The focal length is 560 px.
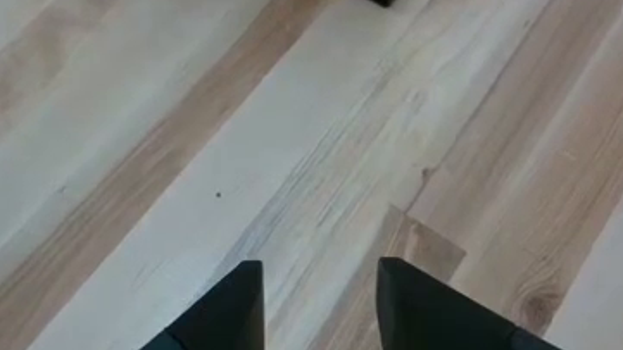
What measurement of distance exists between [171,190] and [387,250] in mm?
106

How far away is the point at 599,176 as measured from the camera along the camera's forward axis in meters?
0.276

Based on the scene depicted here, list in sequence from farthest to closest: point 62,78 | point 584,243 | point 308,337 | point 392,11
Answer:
point 392,11, point 62,78, point 584,243, point 308,337

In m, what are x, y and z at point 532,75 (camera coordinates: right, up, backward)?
(0.113, 0.052, -0.299)

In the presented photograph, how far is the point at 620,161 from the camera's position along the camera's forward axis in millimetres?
279

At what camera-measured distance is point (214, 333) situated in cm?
7.2

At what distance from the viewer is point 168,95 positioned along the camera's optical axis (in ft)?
0.952

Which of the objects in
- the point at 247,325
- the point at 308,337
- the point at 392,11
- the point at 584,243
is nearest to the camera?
the point at 247,325

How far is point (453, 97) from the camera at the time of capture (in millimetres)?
292

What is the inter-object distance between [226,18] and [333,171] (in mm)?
111

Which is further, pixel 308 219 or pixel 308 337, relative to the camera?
pixel 308 219

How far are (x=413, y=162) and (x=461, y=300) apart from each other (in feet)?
0.634

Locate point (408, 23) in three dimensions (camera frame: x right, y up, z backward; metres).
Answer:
(0.052, 0.083, -0.312)

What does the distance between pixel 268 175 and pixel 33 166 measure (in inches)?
4.69

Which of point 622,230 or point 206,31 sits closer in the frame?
point 622,230

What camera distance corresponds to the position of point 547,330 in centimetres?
24.5

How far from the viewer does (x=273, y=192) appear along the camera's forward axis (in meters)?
0.269

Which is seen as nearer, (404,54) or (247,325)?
(247,325)

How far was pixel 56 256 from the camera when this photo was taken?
0.253 m

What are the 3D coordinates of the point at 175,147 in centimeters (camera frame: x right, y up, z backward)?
(-6.9, 1.4, -27.7)

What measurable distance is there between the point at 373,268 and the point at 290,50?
0.126 meters

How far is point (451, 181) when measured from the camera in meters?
0.273

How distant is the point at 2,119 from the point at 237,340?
0.266m
